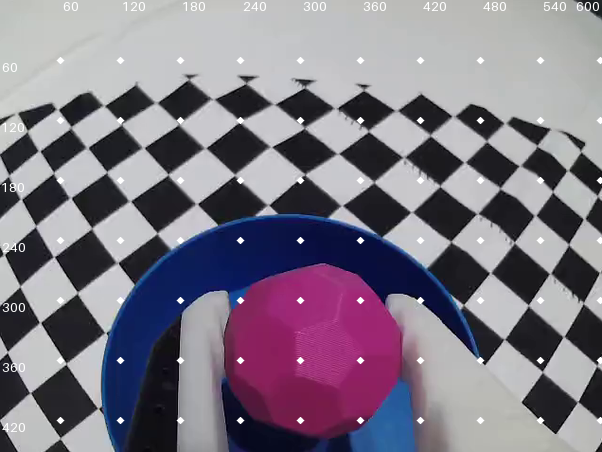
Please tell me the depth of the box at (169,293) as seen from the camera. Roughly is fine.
I'd say 0.15 m.
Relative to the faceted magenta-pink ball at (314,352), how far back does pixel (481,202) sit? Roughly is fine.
The gap is 0.12 m.
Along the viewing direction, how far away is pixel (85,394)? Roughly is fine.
About 0.15 m from the camera.
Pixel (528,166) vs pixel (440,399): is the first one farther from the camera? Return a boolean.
true
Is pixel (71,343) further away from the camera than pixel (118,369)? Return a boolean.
true
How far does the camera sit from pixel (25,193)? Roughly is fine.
The depth is 0.20 m.
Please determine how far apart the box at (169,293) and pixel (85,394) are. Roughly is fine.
Just about 0.05 m.
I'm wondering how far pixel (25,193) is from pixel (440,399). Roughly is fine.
About 0.20 m apart.
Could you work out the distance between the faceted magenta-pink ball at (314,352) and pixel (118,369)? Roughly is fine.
Approximately 0.07 m.
